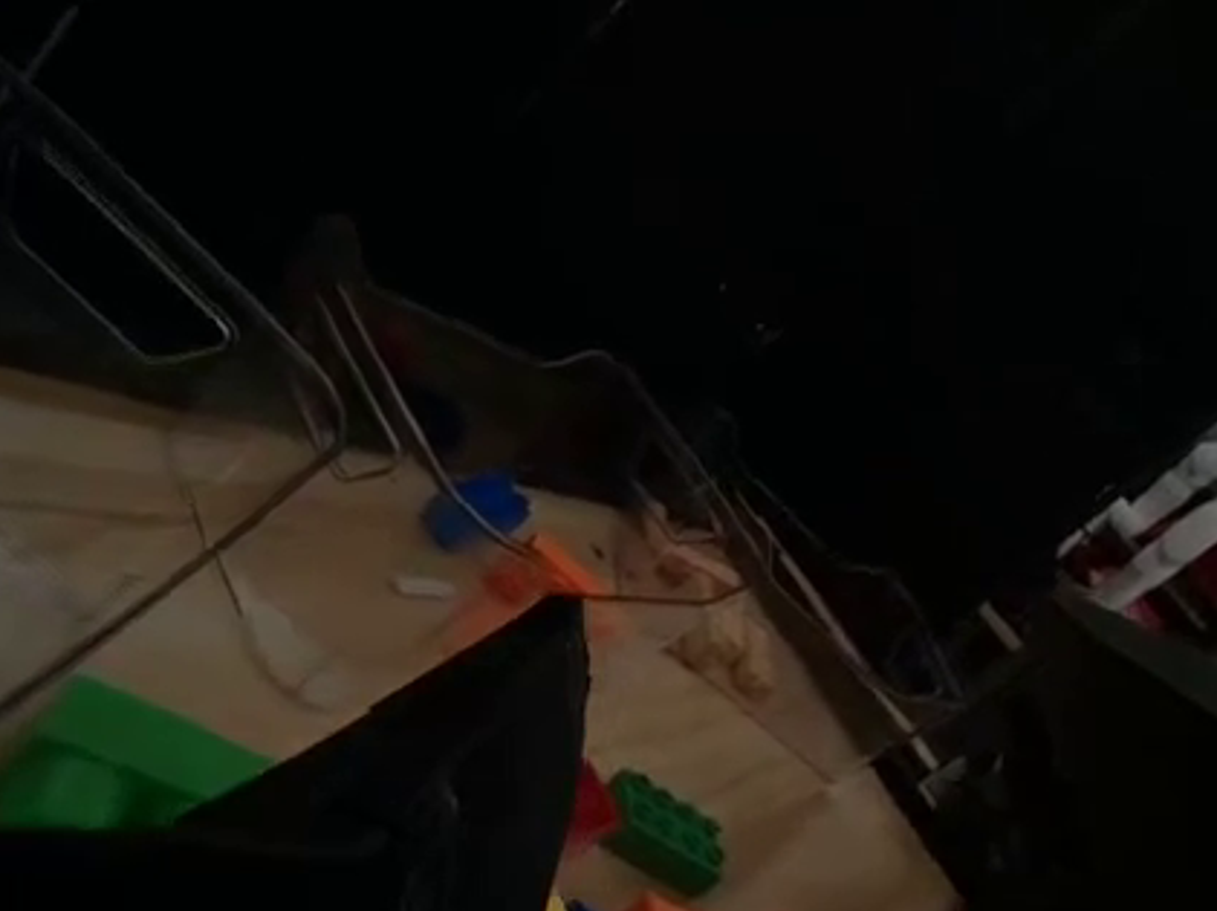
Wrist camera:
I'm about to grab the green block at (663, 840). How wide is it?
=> Roughly 1.4 inches.
